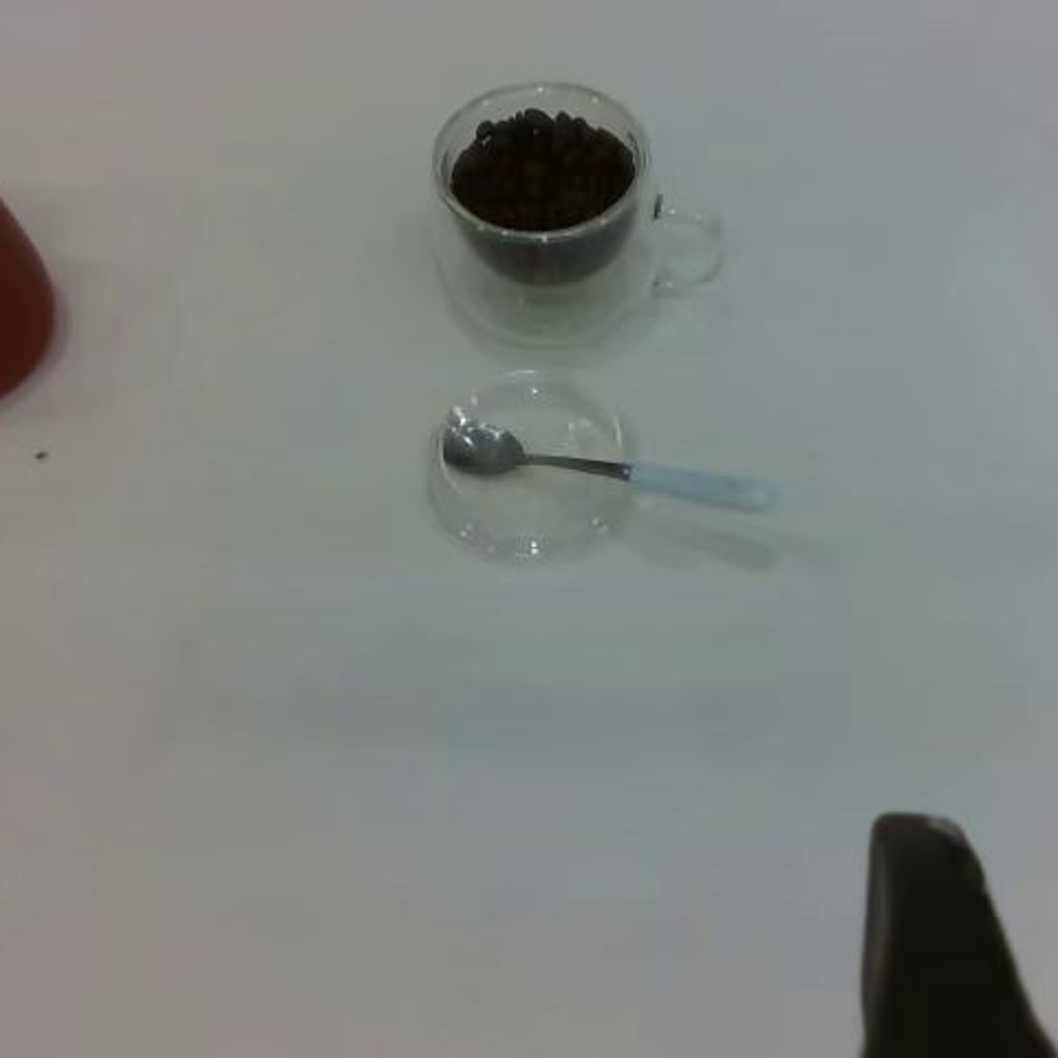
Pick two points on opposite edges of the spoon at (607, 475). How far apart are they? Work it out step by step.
Physical size ≈ 13.2 cm
Edge pixels: (444, 437), (758, 511)
Apparent size = √((758 - 444)² + (511 - 437)²) = 323 px
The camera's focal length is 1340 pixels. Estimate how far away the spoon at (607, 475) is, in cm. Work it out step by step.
Distance from the camera = focal length · physical size / apparent size = 1340 · 13.2 / 323 = 54.8 cm
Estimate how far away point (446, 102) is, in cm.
65.4
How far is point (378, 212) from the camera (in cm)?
61.8
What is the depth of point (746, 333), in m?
0.585
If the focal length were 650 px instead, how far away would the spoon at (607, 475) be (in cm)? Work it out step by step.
Distance from the camera = focal length · physical size / apparent size = 650 · 13.2 / 323 = 26.6 cm
